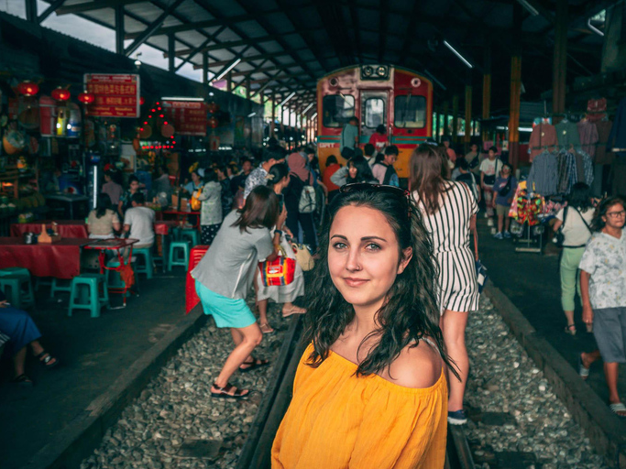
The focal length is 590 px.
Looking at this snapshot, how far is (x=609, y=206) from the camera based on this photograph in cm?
420

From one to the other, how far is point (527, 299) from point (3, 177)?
862 centimetres

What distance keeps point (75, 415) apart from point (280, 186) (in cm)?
319

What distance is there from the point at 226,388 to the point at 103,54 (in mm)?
11333

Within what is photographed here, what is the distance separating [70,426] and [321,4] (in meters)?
16.4

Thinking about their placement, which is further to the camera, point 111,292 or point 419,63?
point 419,63

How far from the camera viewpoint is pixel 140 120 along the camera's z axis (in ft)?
49.3

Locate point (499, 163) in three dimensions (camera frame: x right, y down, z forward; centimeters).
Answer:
(375, -143, 1186)

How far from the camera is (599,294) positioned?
414 cm

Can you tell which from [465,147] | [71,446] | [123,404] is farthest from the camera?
[465,147]

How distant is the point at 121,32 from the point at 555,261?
38.6ft

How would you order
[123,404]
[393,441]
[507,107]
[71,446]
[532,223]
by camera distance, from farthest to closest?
[507,107] → [532,223] → [123,404] → [71,446] → [393,441]

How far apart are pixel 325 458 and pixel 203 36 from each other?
826 inches

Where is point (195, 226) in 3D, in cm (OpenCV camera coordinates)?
(-207, -14, 1044)

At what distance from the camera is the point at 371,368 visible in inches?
59.8

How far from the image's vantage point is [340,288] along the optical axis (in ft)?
5.34

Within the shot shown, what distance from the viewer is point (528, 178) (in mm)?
8751

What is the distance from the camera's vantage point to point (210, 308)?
169 inches

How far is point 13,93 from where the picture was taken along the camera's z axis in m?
9.95

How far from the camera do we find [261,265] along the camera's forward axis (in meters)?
5.32

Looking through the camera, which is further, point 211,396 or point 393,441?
point 211,396

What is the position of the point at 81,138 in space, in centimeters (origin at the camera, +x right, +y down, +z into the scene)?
(-468, -193, 1198)

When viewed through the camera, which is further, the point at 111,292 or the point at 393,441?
the point at 111,292
